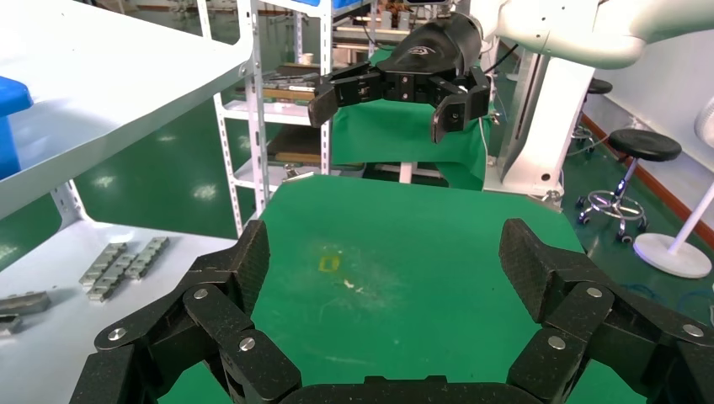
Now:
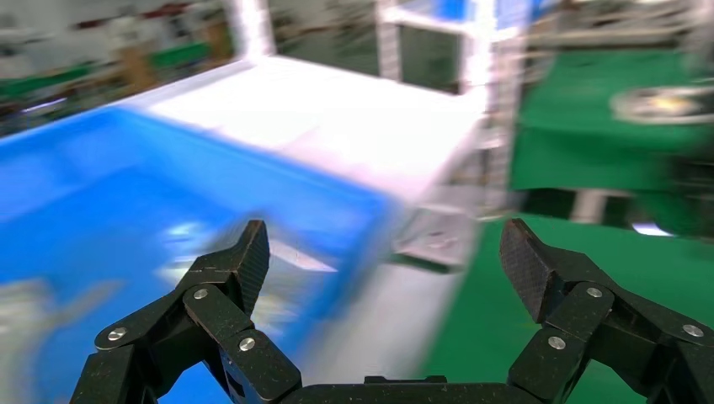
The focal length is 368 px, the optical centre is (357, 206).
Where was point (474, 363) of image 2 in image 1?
hidden
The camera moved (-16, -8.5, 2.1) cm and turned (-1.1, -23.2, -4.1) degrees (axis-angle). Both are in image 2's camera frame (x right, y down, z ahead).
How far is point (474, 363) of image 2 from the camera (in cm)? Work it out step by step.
In image 1: hidden, so can't triangulate
Depth ≈ 50.7 cm
